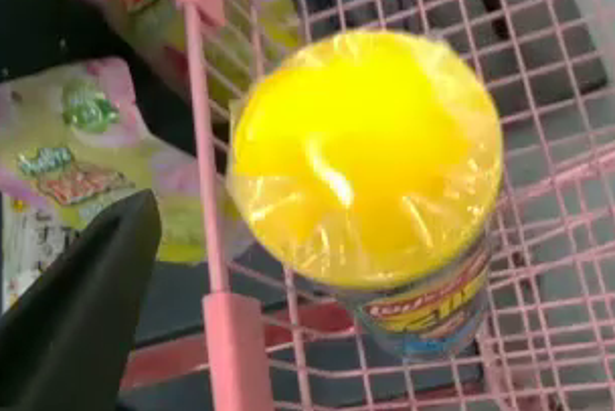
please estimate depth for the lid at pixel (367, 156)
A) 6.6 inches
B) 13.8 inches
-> A)
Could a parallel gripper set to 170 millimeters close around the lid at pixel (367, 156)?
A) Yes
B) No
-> A)
